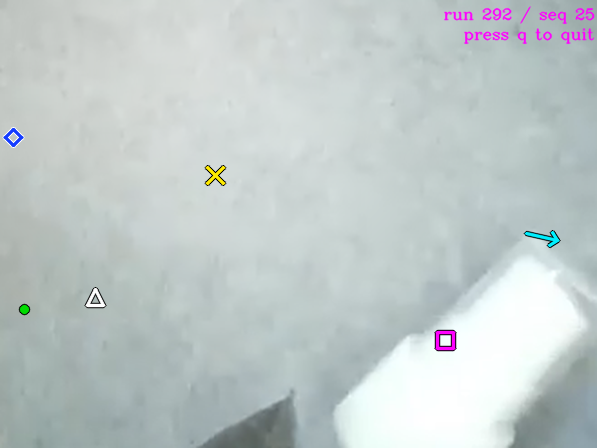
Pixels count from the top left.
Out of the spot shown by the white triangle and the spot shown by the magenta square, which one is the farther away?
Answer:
spot shown by the white triangle
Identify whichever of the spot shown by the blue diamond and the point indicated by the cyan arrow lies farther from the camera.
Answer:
spot shown by the blue diamond
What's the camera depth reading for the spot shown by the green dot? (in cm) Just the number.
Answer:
17.2
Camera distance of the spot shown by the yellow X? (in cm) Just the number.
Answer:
15.0
